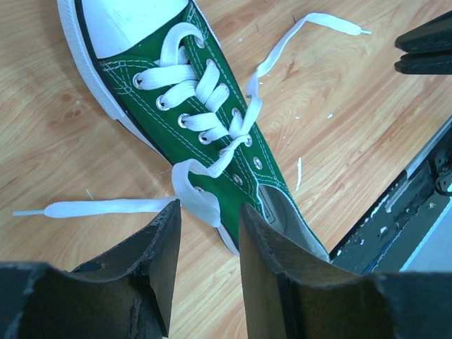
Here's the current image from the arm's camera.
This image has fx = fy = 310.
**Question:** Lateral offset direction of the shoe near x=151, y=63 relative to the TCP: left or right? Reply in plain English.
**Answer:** Relative to my fingers, the shoe near x=151, y=63 is on my left.

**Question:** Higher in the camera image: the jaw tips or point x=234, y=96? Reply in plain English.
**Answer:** Point x=234, y=96 is higher in the camera image.

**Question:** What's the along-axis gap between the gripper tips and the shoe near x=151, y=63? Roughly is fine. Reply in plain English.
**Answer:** In the gripper's forward direction, the gap from the tips to the shoe near x=151, y=63 measures 0.08 m.

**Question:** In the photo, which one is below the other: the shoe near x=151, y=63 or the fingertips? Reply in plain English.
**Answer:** The fingertips appear below the shoe near x=151, y=63 in the photo.

